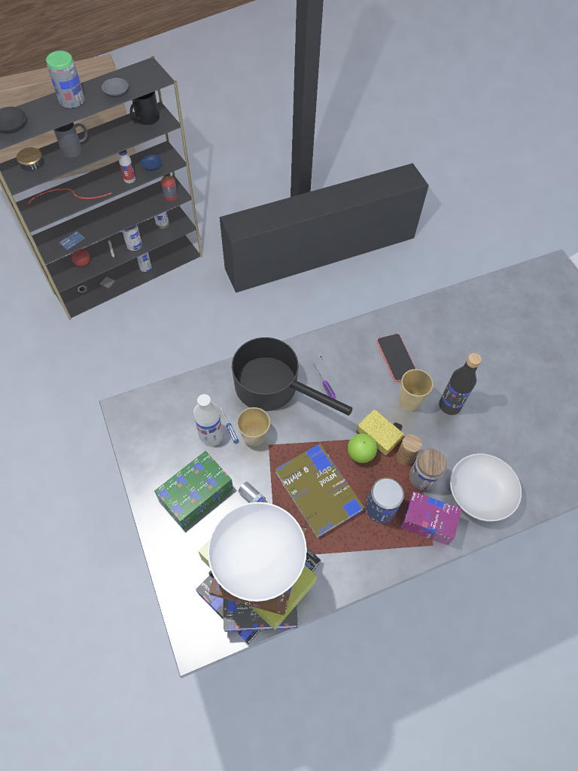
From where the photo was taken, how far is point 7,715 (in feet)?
6.447

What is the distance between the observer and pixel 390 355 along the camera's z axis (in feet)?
5.630

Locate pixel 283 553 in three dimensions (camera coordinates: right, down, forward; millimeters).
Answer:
(-12, 343, 1280)

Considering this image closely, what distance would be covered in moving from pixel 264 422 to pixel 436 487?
17.78 inches

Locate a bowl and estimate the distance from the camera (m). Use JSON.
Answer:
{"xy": [485, 487], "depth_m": 1.539}

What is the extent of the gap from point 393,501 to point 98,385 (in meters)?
1.545

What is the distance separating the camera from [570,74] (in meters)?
3.616

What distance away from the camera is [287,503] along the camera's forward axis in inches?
59.47

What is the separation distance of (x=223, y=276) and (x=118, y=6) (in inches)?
72.11

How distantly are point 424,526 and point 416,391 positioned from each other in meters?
0.379

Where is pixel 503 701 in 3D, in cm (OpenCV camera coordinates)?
(68.9, 101.2, 201.5)

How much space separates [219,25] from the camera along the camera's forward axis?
3775 mm

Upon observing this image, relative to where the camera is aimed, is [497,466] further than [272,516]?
Yes

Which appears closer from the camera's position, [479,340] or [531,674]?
[479,340]

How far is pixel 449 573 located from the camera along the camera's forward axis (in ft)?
7.251

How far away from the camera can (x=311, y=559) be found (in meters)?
1.421

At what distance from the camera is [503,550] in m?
2.255
